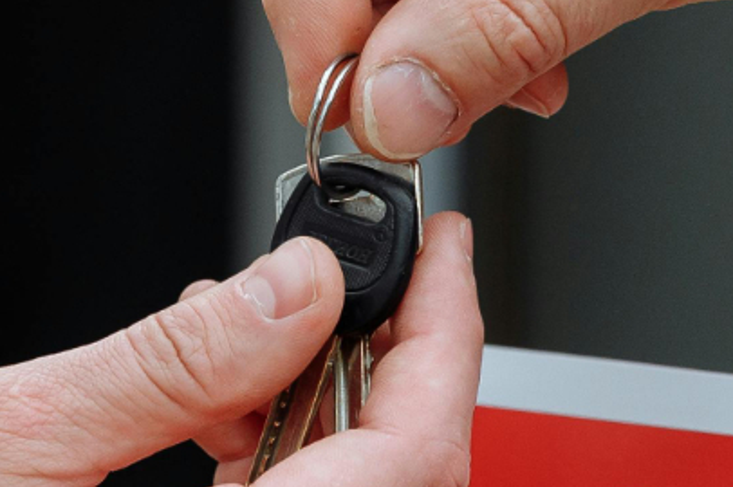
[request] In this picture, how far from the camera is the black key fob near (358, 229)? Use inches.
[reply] roughly 29 inches
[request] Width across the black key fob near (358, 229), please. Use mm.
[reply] roughly 32 millimeters
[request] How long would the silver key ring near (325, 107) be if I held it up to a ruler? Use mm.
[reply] roughly 27 millimeters
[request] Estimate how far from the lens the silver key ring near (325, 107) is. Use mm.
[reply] roughly 745 millimeters
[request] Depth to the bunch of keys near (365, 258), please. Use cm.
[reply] roughly 73 centimeters
